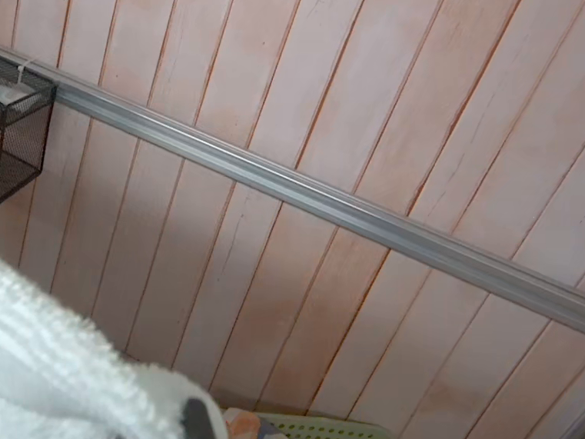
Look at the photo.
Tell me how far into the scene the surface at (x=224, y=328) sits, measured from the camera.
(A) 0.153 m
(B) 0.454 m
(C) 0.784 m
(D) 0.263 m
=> (C)
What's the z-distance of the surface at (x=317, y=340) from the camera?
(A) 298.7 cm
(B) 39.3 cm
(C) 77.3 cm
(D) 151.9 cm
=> (C)
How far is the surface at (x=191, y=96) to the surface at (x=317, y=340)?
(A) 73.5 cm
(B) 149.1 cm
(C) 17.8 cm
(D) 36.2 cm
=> (D)
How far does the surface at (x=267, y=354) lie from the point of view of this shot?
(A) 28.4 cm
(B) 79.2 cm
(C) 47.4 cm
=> (B)
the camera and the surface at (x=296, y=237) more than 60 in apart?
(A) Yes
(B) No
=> (B)
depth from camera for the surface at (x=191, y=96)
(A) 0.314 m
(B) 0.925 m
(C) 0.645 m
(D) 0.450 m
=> (C)
